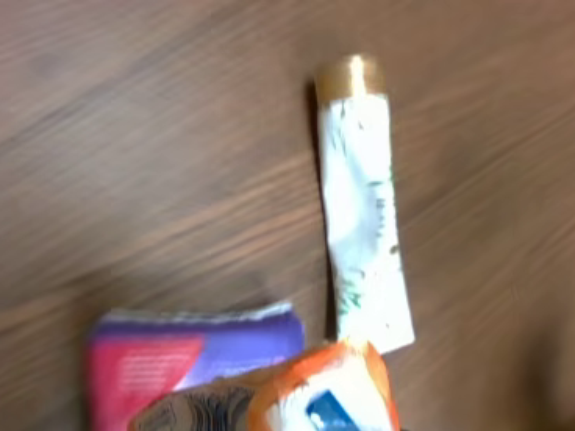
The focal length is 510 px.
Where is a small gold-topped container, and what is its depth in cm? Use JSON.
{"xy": [347, 78], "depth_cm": 33.0}
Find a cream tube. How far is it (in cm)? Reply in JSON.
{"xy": [353, 116], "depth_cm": 33.1}
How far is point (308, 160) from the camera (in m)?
0.371
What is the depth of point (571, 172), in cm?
47.0
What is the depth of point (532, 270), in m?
0.463
